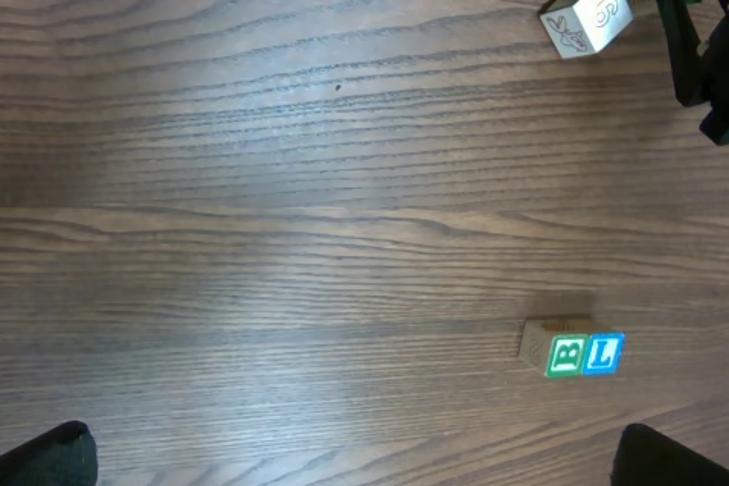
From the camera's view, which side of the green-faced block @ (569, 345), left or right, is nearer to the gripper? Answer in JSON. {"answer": "left"}
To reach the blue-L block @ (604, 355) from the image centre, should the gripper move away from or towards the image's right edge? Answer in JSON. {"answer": "towards"}
